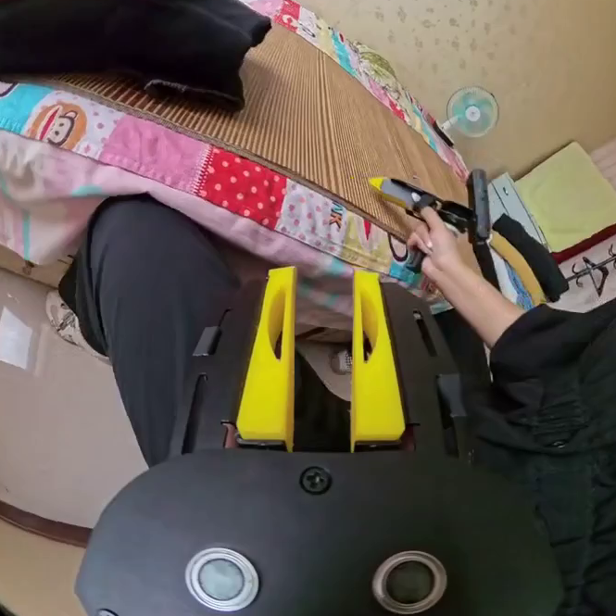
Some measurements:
How far from the camera would you say the spot at <203, 163> is (millimetres)? No need to be exact. Leave out the unit.
259
How far do you reckon the spot at <232, 280> is from the spot at <309, 302> (millimetres)? No need to be exact. Leave out the unit.
245
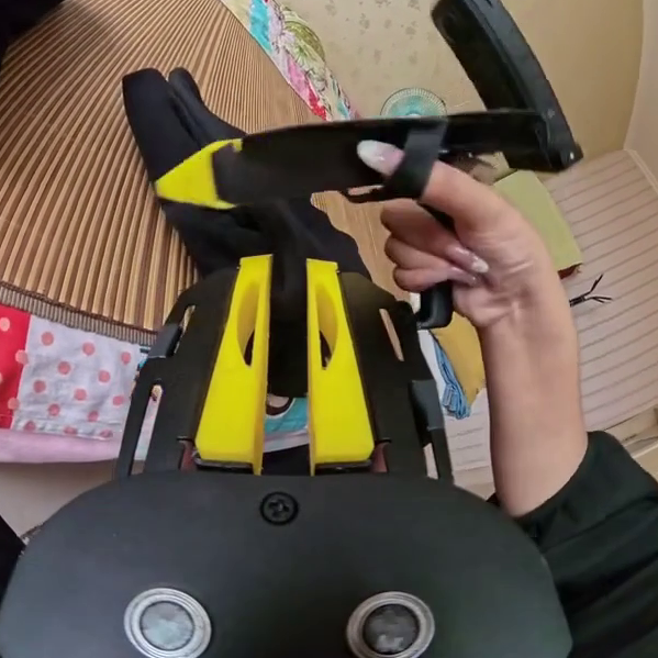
How far from the camera would you say the spot at <162, 487> is (millimetres)? No need to be exact. Leave out the unit.
51
How far do you reckon the spot at <203, 454> is from the spot at <302, 55> (millimetres)? No need to be exact. Leave out the unit.
1389
